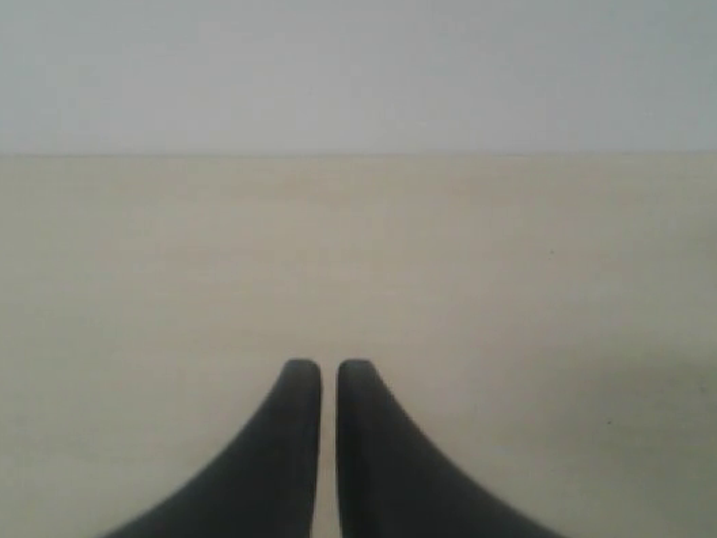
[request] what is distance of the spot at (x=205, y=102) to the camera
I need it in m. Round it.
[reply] about 0.65 meters
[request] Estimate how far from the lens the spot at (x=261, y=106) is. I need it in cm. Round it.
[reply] about 65 centimeters
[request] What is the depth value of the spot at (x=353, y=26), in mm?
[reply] about 605 millimeters
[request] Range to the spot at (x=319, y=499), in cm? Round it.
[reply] about 11 centimeters
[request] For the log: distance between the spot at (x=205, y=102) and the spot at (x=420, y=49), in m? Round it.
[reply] about 0.21 meters
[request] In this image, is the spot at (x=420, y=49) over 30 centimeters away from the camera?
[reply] yes
